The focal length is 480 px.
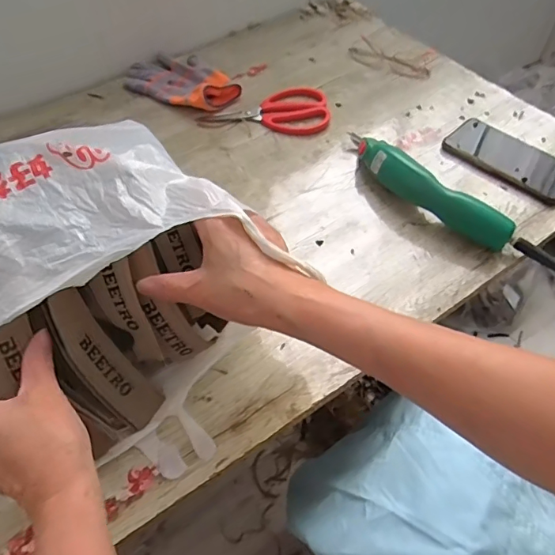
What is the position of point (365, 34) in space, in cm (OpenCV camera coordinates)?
(15.3, -42.2, 82.8)

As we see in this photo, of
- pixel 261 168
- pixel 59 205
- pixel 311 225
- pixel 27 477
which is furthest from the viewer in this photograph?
pixel 261 168

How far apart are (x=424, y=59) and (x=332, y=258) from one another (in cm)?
44.9

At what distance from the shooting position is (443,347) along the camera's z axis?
0.918ft

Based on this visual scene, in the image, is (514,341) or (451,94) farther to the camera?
(514,341)

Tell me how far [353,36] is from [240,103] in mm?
265

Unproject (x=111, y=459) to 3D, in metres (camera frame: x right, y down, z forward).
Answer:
(-0.139, 0.152, 0.397)

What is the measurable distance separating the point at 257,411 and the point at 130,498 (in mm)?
124

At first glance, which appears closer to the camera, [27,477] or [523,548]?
[27,477]

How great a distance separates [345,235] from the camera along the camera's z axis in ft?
1.825

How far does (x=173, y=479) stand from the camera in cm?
39.0

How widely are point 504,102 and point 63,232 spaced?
0.651 m

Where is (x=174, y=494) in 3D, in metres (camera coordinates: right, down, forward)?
(-0.083, 0.175, 0.384)

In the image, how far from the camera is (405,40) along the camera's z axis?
2.652 feet

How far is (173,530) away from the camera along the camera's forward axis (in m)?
0.869

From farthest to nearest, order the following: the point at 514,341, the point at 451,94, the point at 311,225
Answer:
the point at 514,341, the point at 451,94, the point at 311,225

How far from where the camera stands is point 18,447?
0.289m

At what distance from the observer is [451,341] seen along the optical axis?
282 mm

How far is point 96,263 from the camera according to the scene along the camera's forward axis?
1.118 ft

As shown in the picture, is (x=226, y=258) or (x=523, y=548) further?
(x=523, y=548)

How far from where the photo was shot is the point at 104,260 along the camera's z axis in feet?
1.121

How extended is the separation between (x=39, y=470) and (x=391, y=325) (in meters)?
0.229

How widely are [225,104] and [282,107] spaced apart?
0.089 m
